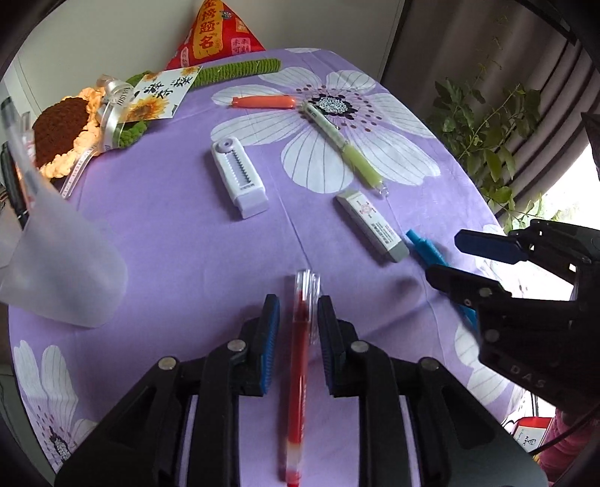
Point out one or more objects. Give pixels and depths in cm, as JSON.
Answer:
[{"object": "red pen", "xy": [300, 337], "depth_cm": 12.0}]

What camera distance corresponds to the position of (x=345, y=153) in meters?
0.184

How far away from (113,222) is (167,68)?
37.3 centimetres

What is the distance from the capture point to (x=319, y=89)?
0.236 m

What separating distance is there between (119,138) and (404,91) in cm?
85.2

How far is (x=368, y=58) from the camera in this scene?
0.547m

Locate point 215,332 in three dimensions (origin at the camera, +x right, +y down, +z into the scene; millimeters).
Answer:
(-51, 52, 122)

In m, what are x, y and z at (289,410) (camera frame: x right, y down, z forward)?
(-0.007, 0.092, 0.103)

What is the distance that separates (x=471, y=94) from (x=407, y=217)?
43.8 centimetres

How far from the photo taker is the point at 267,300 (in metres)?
0.114

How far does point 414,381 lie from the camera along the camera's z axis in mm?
60

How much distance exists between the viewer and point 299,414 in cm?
10.2

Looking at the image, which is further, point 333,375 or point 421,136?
point 421,136

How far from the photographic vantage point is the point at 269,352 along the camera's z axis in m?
0.084

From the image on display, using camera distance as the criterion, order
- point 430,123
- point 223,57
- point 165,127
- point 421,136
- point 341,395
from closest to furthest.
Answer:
point 341,395 → point 165,127 → point 421,136 → point 223,57 → point 430,123

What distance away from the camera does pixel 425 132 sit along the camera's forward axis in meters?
0.222

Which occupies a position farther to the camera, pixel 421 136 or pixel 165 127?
pixel 421 136

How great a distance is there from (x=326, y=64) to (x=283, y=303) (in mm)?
347
